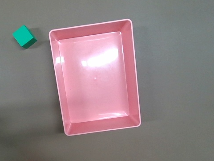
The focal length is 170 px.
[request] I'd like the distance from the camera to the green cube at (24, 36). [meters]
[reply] Approx. 0.540 m.
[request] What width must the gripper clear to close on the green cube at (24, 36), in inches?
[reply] Approx. 2.1 in.
